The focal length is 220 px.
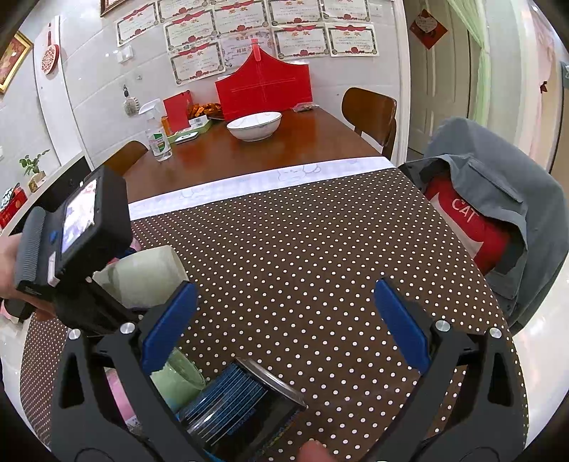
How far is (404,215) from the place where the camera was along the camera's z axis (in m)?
0.28

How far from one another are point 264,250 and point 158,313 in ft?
0.65

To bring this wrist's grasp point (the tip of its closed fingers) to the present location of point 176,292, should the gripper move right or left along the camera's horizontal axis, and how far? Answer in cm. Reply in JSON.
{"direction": "left", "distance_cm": 5.5}

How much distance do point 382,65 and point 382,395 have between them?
4.526ft

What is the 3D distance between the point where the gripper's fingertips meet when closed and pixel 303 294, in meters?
0.10

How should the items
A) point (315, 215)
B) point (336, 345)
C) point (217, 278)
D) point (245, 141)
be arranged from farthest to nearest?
point (245, 141)
point (315, 215)
point (217, 278)
point (336, 345)

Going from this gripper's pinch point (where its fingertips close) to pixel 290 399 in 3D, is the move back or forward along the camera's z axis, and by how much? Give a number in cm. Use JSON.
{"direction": "back", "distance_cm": 2.9}

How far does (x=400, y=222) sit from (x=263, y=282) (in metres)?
0.20

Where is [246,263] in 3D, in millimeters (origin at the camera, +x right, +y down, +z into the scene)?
(-48, 54, 261)

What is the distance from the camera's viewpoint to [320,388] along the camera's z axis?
14.1 centimetres

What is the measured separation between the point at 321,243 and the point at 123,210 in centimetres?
21.9

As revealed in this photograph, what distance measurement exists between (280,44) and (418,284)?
3.824ft

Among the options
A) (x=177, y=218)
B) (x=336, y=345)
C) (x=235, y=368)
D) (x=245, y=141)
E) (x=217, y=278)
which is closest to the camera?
(x=235, y=368)

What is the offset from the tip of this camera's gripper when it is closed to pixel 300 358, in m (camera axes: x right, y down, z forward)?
(0.012, 0.087, 0.036)

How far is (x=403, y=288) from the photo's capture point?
0.20 meters

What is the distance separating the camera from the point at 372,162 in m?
0.41

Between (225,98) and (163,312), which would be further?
(225,98)

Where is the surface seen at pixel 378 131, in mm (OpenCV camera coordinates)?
(330, -313, 693)

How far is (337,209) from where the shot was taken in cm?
31.5

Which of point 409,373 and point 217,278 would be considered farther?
point 217,278

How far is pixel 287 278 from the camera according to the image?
0.24m

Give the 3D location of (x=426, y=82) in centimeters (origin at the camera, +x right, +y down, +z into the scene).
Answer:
(133.2, -130.1, 145.9)

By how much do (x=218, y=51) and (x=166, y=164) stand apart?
2.340 feet

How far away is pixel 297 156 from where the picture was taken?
0.47m

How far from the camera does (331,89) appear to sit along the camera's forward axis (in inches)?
40.25

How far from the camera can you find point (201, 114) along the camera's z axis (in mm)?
929

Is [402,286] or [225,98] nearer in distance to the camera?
[402,286]
